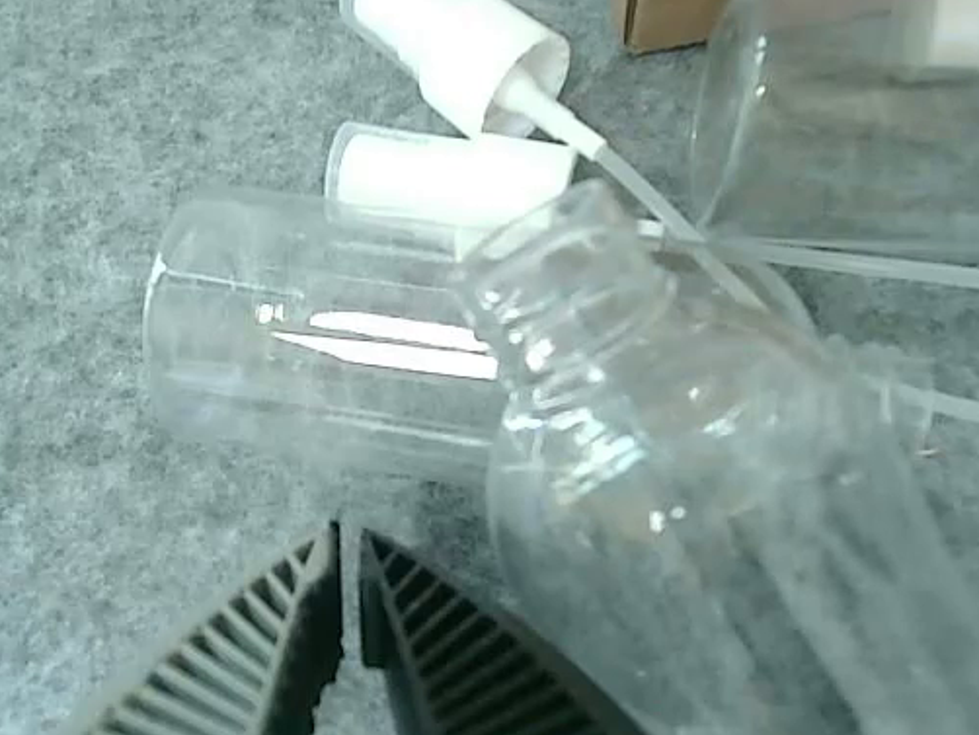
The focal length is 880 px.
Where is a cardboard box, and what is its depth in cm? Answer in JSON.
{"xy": [667, 6], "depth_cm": 16.8}
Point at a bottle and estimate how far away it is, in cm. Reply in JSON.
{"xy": [757, 620], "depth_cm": 13.7}
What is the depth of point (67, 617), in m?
0.16
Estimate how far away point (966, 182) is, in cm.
15.5
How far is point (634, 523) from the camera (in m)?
0.13
